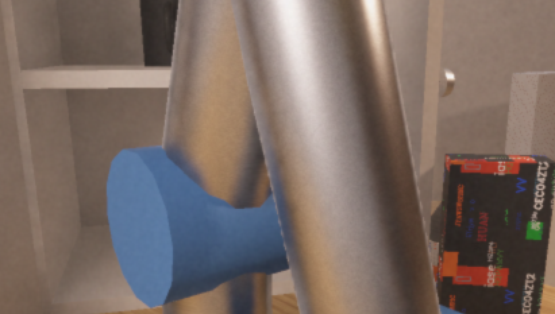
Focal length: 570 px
- estimated depth of the box at <497, 244>: 47 cm
- estimated depth of pixel <80, 231>: 85 cm
- estimated depth of pixel <405, 306>: 27 cm
